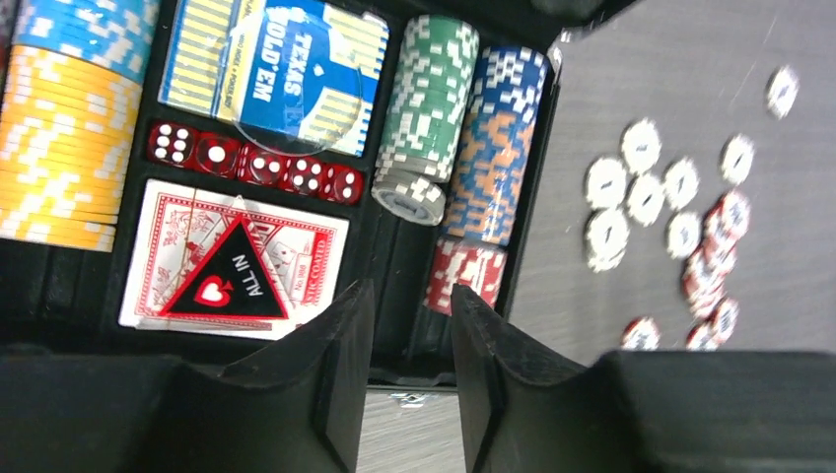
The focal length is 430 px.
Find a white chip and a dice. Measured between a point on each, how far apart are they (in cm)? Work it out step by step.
White chip: pixel (607, 172), depth: about 30.9 cm
Dice: pixel (173, 138), depth: about 18.1 cm
Offset across the image: about 24.4 cm
Depth offset = 30.9 - 18.1 = 12.8 cm
Total distance = sqrt(offset across the image^2 + depth offset^2) = sqrt(24.4^2 + 12.8^2) = 27.6 cm
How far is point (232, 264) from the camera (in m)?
0.192
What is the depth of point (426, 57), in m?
0.203
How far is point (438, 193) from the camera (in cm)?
21.3
